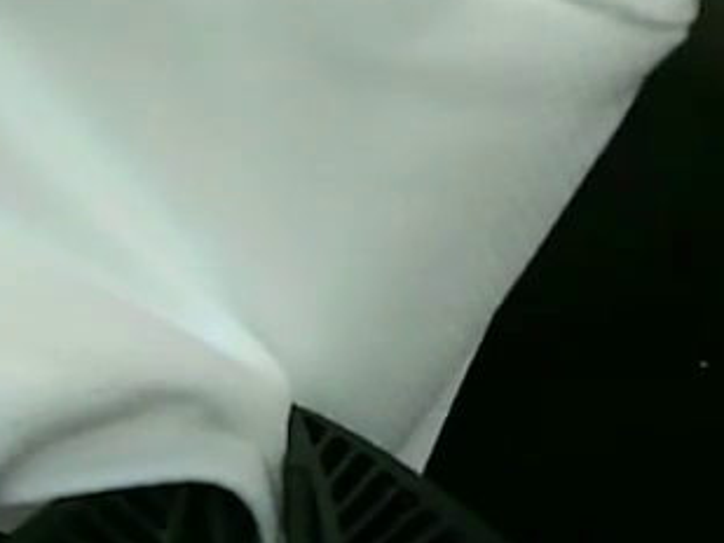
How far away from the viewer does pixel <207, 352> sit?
0.131 metres

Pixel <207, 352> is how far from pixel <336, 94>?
0.036 metres

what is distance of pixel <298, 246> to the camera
0.134 metres

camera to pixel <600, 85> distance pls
0.130 metres

